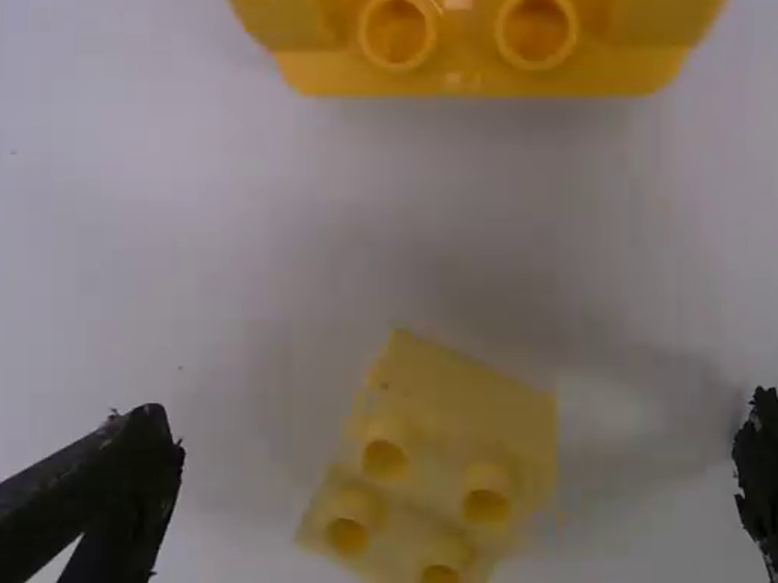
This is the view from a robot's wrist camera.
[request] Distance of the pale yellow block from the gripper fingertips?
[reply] 0.006 meters
